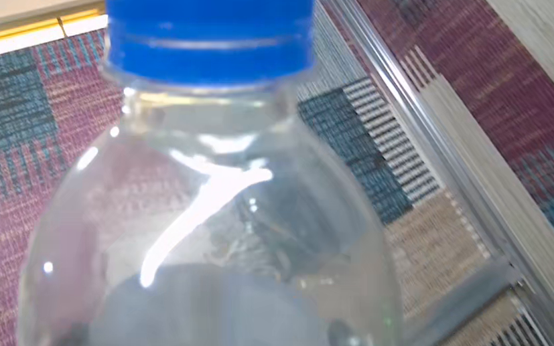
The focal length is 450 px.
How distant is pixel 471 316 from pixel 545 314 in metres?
0.117

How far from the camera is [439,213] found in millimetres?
785

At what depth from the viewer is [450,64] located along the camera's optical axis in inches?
28.92

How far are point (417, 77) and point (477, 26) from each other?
142 millimetres

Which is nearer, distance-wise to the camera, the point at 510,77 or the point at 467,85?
the point at 510,77

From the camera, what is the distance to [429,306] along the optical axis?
71.8 centimetres

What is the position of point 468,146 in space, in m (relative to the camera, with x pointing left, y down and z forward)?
(-0.297, -0.048, 0.778)

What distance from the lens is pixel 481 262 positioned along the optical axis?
30.98 inches

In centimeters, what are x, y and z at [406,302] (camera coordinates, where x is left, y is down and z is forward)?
(-17.2, 16.2, 71.2)

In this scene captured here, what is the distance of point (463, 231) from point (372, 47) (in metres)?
0.319

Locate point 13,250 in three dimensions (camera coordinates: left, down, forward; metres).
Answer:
(0.314, 0.085, 0.514)

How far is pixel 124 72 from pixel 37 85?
0.601 meters

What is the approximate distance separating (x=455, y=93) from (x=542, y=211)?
192mm

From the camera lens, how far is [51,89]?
0.580 meters

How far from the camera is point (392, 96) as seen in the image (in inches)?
32.34

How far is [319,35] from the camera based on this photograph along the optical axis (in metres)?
0.812

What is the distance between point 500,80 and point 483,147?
111mm

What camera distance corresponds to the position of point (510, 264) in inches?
30.39

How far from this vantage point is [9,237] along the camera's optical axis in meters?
0.516
